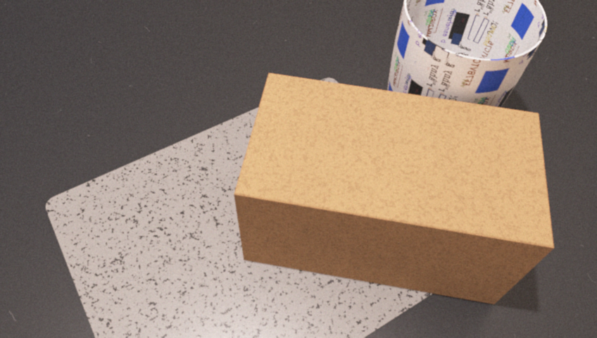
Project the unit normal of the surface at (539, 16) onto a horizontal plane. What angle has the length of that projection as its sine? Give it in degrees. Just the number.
89
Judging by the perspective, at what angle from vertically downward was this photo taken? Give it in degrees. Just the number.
34
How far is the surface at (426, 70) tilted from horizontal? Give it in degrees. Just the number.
89
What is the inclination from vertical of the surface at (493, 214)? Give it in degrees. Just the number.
90
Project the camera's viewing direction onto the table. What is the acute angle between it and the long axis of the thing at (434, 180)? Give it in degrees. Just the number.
83
